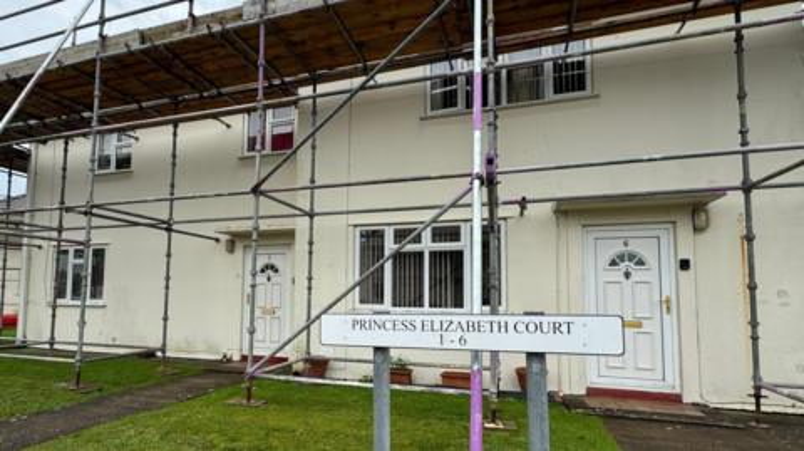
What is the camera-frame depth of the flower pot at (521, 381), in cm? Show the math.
Edges: (520, 366), (524, 392)
Physical size across the line of sight ≈ 35.8 cm
Apparent size = √((524 - 520)² + (392 - 366)²) = 26 px
Focal length ≈ 500 px
Distance = focal length × physical size / apparent size = 500 × 35.8 / 26 = 688.5 cm
